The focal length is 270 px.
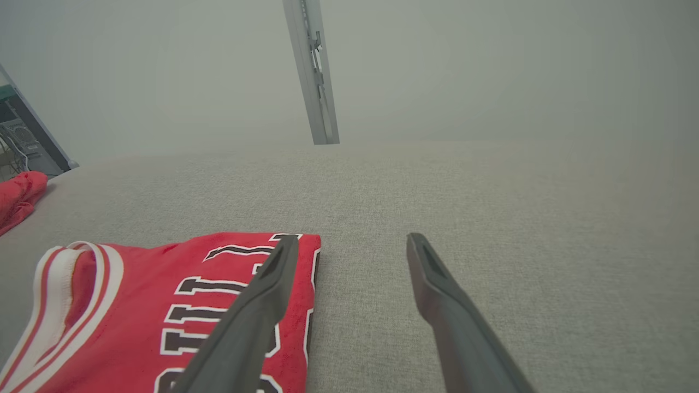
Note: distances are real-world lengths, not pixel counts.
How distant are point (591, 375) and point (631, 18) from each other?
67.5cm

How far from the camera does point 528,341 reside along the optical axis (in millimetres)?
150

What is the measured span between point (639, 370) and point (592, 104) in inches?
25.28

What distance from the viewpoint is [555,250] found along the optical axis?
0.649 feet

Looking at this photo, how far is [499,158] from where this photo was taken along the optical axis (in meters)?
0.330

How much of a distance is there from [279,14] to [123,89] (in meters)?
0.538

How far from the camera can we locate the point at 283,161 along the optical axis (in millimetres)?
388

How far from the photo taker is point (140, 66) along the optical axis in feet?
2.315

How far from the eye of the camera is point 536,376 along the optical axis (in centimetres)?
13.7

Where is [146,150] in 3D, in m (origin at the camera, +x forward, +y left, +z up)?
(0.873, 0.666, 0.149)

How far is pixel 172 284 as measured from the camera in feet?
0.533

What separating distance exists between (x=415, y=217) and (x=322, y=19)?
0.540 metres

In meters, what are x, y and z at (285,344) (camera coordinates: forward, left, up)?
(0.139, 0.033, -0.078)

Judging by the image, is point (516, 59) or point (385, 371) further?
point (516, 59)

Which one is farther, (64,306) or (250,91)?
(250,91)

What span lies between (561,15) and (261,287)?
2.303ft

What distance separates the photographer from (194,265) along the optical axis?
17.7 centimetres

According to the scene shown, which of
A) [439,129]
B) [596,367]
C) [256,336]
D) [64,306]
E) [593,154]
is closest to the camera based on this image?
[256,336]

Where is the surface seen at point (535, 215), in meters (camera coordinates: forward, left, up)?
(0.233, -0.164, -0.017)

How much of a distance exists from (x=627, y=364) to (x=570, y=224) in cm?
11.4

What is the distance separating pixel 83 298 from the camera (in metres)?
0.173

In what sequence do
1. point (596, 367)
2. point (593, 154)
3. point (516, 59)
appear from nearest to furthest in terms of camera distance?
1. point (596, 367)
2. point (593, 154)
3. point (516, 59)

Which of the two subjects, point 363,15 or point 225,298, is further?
point 363,15
